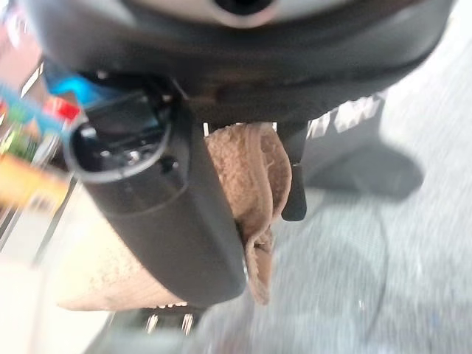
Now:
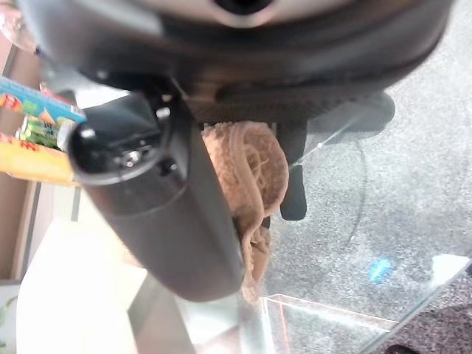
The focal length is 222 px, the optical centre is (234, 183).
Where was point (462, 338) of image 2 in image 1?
out of view
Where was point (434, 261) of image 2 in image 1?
out of view
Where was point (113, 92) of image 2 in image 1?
moved
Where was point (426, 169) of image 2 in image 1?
[467, 253]
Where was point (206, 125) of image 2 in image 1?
moved
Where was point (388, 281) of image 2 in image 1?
out of view
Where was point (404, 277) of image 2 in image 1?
out of view
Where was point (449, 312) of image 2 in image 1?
out of view
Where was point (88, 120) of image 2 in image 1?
on the gripper
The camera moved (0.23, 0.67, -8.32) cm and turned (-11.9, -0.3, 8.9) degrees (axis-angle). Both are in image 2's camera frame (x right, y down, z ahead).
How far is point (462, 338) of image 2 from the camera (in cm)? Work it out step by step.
Match in image 1: out of view, so can't triangulate
Estimated depth ≈ 36.8 cm
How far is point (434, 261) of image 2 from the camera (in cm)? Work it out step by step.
Match in image 1: out of view, so can't triangulate
Estimated depth ≈ 41.2 cm
